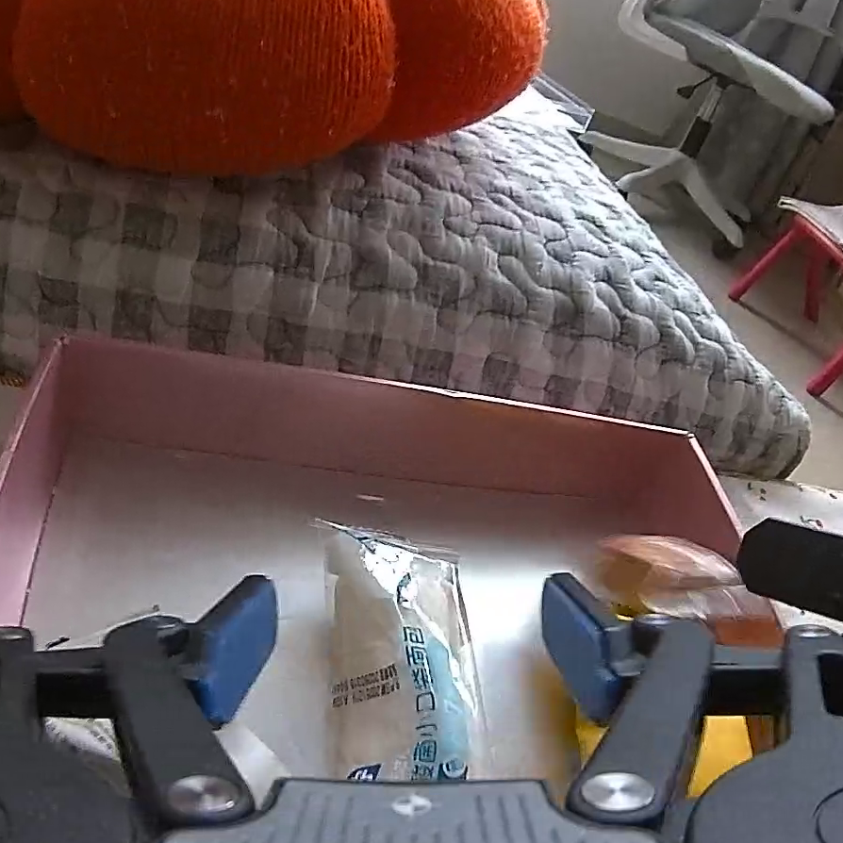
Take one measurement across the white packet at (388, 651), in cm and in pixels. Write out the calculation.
Actual span: about 4.1 cm
Edges: (331, 654), (470, 647)
Apparent span = sqrt((470 - 331)^2 + (654 - 647)^2) = 139 px
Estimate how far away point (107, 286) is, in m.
0.250
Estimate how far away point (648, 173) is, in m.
1.652
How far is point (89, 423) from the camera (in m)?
0.233
